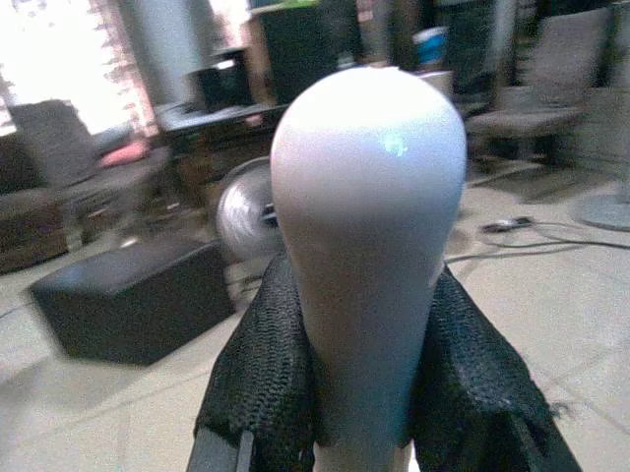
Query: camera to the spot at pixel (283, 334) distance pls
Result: The spot at pixel (283, 334) lies at roughly 6.2 centimetres from the camera.
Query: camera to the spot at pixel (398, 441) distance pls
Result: The spot at pixel (398, 441) lies at roughly 7.3 centimetres from the camera.
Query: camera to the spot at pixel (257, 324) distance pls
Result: The spot at pixel (257, 324) lies at roughly 6.4 centimetres from the camera.
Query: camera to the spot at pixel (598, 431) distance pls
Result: The spot at pixel (598, 431) lies at roughly 85.7 centimetres from the camera.
